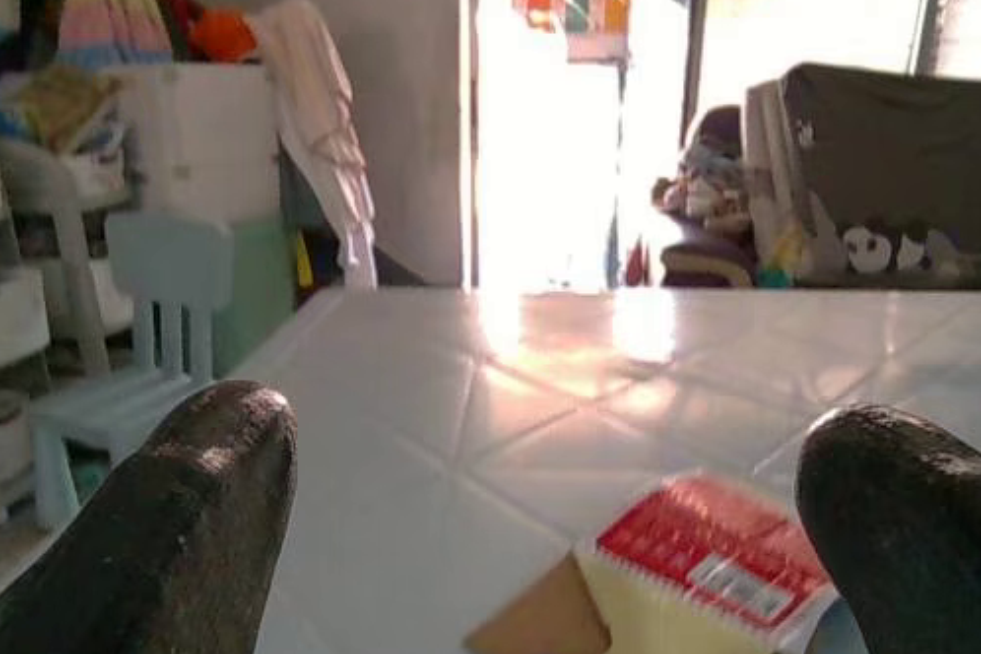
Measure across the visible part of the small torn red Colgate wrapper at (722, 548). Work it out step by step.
True size ≈ 8.0 cm
Edge pixels: (639, 502), (827, 606)
Apparent size = √((827 − 639)² + (606 − 502)²) = 215 px
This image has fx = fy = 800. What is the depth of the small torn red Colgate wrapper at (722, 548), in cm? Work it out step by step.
Depth = focal length × true size ÷ apparent size = 800 × 8.0 ÷ 215 = 29.8 cm
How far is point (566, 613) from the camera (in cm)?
28.2
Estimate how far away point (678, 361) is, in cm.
55.9
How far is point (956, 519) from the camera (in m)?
0.074
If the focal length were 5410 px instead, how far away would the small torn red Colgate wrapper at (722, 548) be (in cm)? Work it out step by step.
Depth = focal length × true size ÷ apparent size = 5410 × 8.0 ÷ 215 = 201.3 cm
